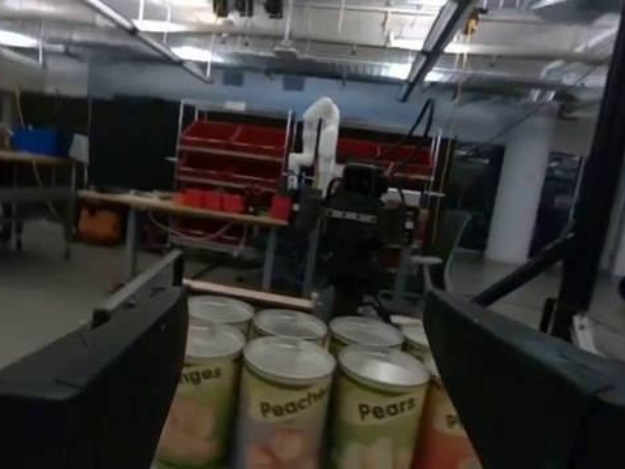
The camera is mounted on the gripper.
How much more must the gripper move forward for its fingers to be level with the cans at (288, 397)?
A) 5 in
B) 3 in
C) 1 in
-> A
To point directly at the cans at (288, 397), which way does the arm need to shift in the wrist camera view, upward or downward?
A) down
B) up
-> A
